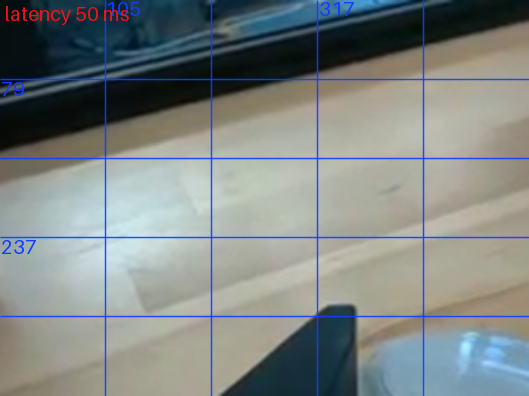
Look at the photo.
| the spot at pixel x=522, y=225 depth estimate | 10.3 in |
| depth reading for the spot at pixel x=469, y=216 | 10.7 in |
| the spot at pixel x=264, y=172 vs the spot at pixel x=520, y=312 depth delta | 3.8 in |
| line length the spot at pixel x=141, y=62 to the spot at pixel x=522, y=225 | 8.1 in |
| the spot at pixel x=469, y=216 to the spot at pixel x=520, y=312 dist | 2.1 in |
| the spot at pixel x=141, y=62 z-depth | 15.6 in |
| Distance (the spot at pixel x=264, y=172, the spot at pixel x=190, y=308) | 3.3 in |
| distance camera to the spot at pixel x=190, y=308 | 10.0 in |
